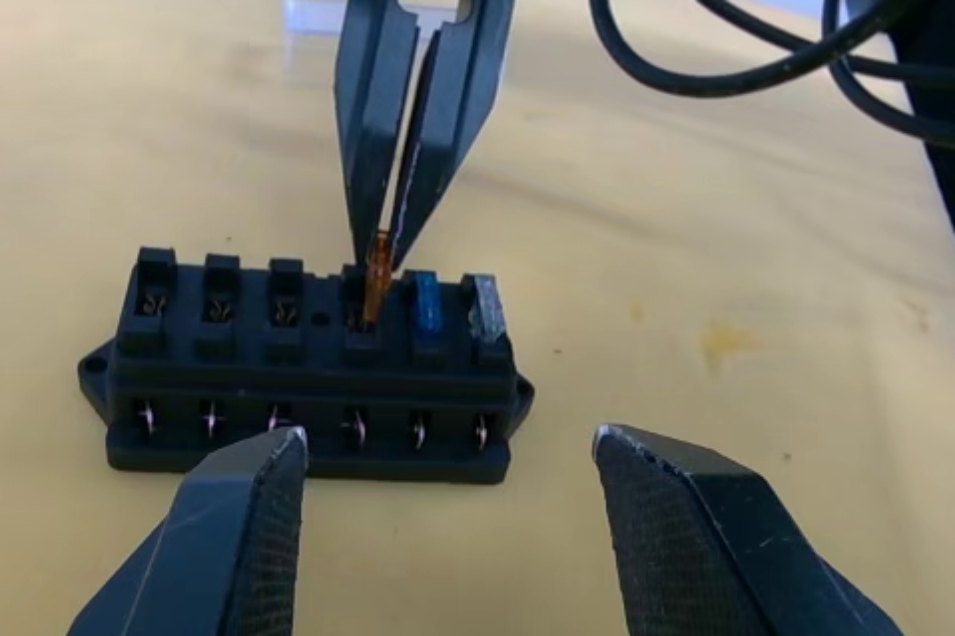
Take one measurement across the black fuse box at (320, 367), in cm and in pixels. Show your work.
True span ≈ 10.6 cm
Edge pixels: (89, 356), (523, 377)
Span in the image = √((523 - 89)² + (377 - 356)²) = 435 px
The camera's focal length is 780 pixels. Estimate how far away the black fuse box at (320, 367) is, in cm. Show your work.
Distance = focal length × true span / span in the image = 780 × 10.6 / 435 = 19.0 cm
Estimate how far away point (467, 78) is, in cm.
15.8
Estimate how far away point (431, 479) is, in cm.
18.8
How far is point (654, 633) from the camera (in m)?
0.08
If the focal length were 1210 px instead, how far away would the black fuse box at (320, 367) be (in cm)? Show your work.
Distance = focal length × true span / span in the image = 1210 × 10.6 / 435 = 29.5 cm
